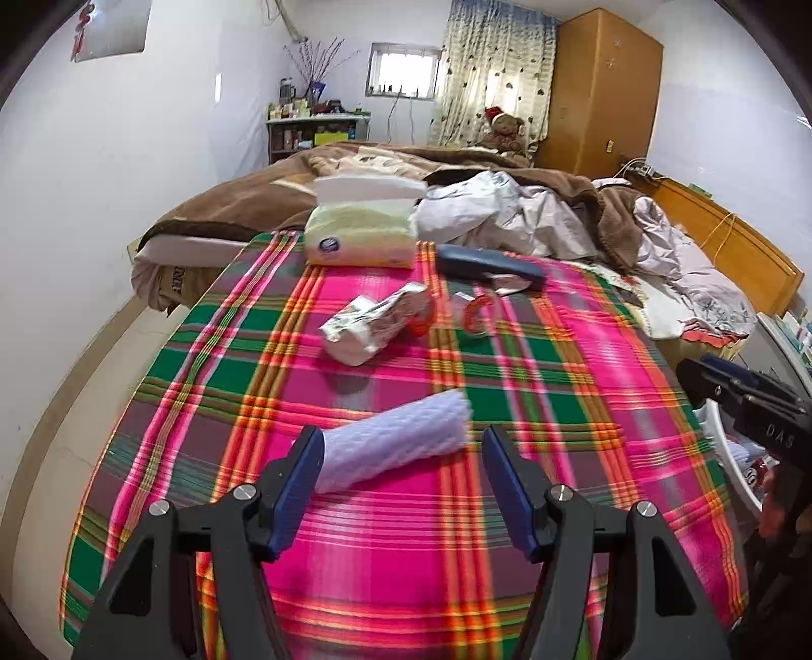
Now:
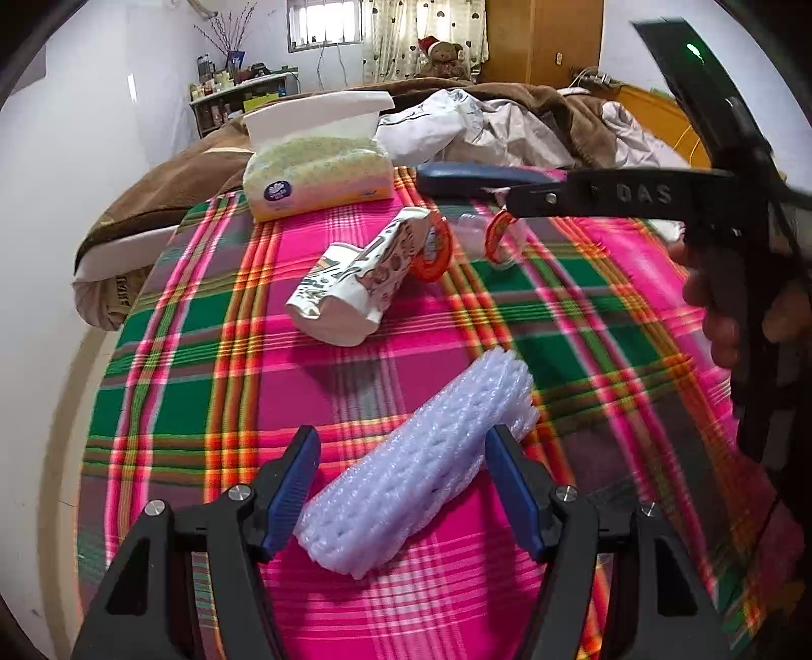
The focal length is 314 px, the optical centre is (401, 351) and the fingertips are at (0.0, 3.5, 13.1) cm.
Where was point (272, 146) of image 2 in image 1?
[332, 208]
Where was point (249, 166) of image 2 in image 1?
[311, 219]
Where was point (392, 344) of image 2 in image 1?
[381, 371]
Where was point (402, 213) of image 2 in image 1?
[407, 286]
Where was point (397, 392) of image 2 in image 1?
[375, 399]
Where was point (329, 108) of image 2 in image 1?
[379, 188]
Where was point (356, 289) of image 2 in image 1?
[363, 329]
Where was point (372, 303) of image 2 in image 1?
[372, 340]
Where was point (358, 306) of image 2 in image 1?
[362, 340]
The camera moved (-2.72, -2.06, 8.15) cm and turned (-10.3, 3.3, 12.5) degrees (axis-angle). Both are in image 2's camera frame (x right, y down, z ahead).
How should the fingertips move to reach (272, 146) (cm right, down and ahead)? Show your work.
In image 1: (332, 208)
Lens distortion: too large to triangulate
Depth ≈ 22.4 cm
Right of the camera ≈ -11.8 cm
Down from the camera ≈ -18.8 cm
Offset = (right, down, depth) − fingertips = (-11.8, -18.8, 22.4) − (0.0, 3.5, 13.1) = (-11.8, -22.3, 9.3) cm
Between the fingers? no
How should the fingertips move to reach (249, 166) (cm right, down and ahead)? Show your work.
In image 1: (311, 219)
Lens distortion: too large to triangulate
Depth ≈ 22.7 cm
Right of the camera ≈ -13.9 cm
Down from the camera ≈ -17.1 cm
Offset = (right, down, depth) − fingertips = (-13.9, -17.1, 22.7) − (0.0, 3.5, 13.1) = (-13.9, -20.6, 9.6) cm
Between the fingers? no
